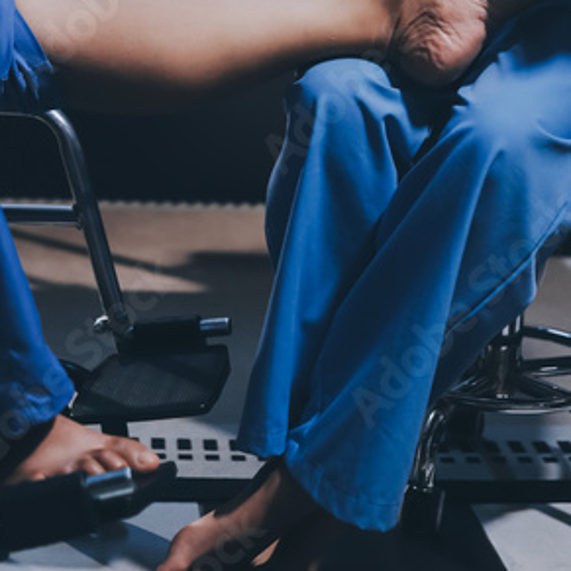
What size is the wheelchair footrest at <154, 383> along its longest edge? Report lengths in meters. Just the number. 0.20
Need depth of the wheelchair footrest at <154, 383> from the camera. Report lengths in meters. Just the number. 2.19
